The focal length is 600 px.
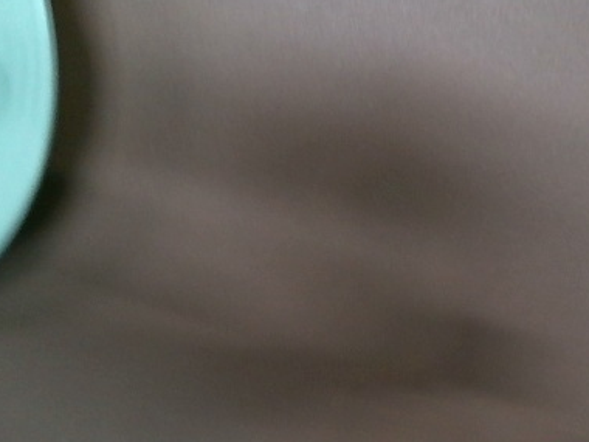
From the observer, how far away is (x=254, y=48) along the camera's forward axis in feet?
0.653

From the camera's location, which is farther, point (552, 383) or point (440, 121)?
point (552, 383)

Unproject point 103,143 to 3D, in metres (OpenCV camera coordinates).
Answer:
(-0.064, -0.026, 0.214)

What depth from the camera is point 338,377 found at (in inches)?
9.13

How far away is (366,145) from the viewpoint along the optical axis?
8.01 inches

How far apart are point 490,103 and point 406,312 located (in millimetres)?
81

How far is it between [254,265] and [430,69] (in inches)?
3.61

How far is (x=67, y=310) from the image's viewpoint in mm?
236

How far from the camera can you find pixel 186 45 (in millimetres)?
201

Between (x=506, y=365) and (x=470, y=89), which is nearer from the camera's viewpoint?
(x=470, y=89)

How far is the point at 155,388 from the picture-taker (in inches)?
9.56

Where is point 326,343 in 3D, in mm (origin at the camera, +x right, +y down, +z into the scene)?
(12, 47, 228)

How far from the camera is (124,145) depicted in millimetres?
213

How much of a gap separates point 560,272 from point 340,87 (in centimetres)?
10.2

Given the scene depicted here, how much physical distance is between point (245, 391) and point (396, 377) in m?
0.060

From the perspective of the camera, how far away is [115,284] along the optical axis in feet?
0.756

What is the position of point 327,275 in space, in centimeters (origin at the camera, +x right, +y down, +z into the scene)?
(1.2, 2.0, 21.9)

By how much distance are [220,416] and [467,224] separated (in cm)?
12.5

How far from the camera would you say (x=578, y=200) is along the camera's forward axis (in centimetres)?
20.0

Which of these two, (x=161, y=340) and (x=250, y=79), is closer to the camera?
(x=250, y=79)

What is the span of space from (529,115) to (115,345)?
0.572ft
